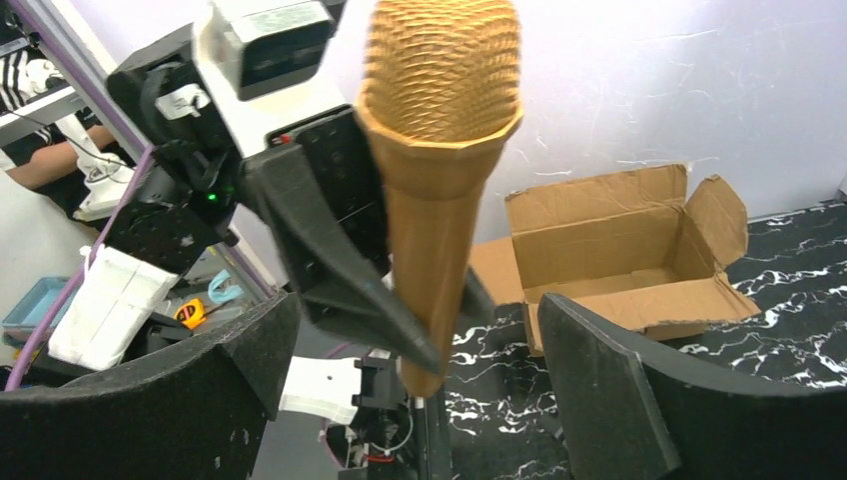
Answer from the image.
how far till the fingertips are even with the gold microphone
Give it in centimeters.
1.5 centimetres
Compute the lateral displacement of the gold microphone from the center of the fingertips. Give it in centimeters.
1.2 centimetres to the right
